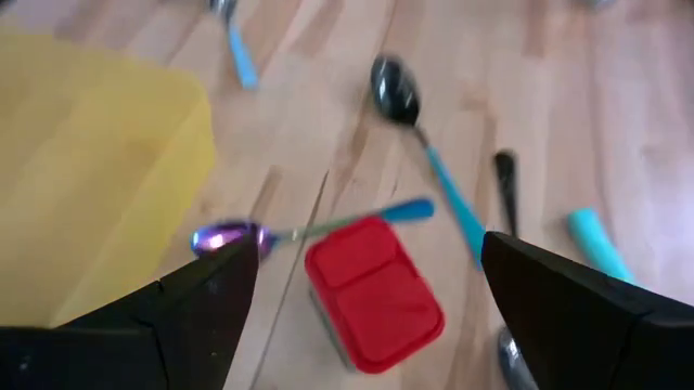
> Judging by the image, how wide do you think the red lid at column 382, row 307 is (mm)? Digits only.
46
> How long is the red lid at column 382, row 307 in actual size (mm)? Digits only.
65
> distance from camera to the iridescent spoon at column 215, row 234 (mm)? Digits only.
236
